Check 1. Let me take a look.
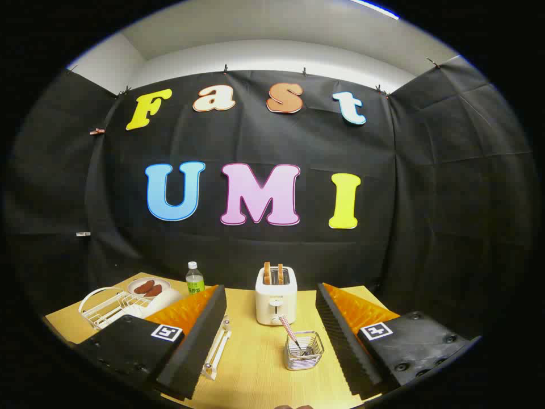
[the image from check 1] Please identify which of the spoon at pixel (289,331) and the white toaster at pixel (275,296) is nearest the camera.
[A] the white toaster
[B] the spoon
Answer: B
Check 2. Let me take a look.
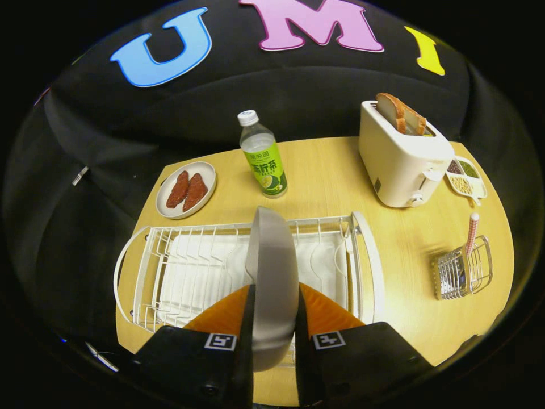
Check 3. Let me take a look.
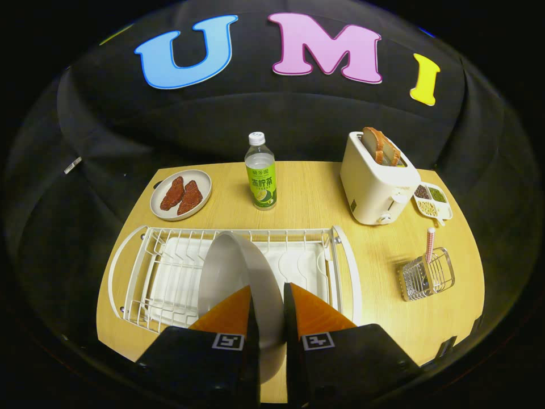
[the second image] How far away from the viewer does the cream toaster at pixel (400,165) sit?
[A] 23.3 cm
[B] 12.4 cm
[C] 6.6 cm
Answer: A
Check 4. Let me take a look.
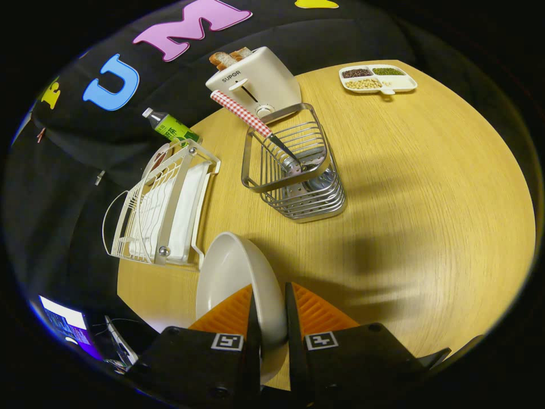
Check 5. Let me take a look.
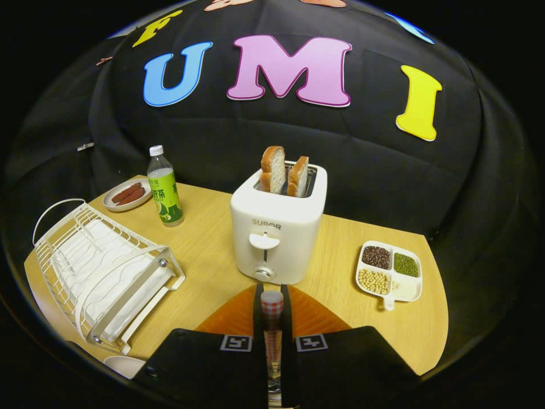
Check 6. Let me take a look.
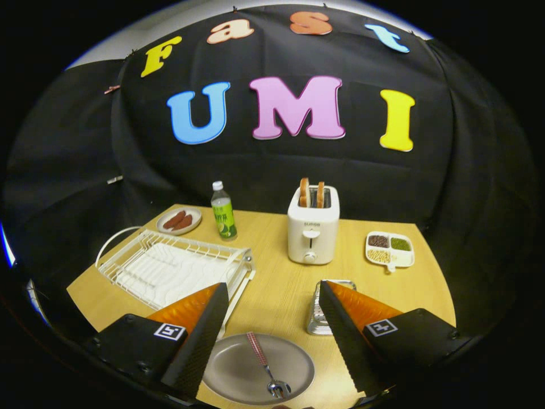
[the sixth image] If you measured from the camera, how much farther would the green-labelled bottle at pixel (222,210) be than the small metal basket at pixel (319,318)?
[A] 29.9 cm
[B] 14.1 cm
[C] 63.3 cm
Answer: A
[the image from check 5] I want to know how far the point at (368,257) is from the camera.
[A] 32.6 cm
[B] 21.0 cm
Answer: A
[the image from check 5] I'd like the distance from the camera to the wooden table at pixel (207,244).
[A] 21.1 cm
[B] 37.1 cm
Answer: B
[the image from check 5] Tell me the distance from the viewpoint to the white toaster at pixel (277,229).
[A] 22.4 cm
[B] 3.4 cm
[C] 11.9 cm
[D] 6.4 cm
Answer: A
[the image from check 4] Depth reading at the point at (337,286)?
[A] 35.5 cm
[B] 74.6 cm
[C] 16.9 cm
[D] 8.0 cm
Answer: C
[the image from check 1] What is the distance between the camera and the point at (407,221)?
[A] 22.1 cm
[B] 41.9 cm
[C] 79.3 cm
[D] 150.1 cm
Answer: C
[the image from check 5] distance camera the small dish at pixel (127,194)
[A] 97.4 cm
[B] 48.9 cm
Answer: B
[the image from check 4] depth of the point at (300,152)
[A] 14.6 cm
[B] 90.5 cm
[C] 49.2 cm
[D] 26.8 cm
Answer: D
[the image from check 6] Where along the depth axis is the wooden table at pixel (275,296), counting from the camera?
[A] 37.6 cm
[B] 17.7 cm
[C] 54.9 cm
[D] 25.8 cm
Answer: A
